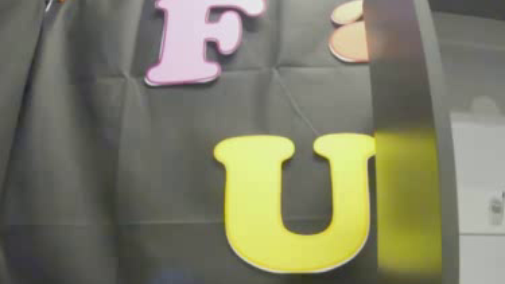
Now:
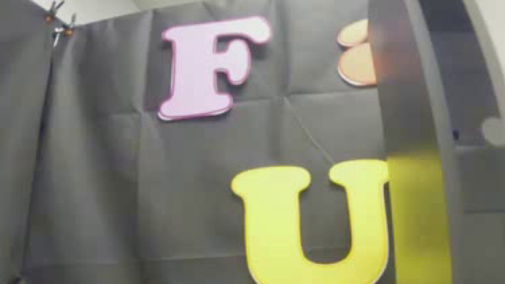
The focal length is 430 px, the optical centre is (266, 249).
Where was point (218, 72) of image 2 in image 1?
[209, 41]
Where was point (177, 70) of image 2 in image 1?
[167, 38]
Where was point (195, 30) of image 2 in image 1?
[189, 0]
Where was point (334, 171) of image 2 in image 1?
[319, 143]
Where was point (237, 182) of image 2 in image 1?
[220, 149]
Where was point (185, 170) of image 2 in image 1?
[168, 135]
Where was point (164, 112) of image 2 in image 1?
[151, 78]
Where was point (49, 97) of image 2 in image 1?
[36, 60]
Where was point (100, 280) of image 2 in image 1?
[74, 244]
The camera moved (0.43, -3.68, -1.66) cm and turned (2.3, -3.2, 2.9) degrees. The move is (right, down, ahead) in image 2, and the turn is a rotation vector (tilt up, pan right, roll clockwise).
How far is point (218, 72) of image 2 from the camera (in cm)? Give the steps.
Match in image 1: (209, 41)
Lens distortion: too large to triangulate
Depth by eye ≈ 101.5 cm
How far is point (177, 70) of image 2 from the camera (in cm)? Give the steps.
Match in image 1: (167, 38)
Lens distortion: too large to triangulate
Depth by eye ≈ 101.8 cm
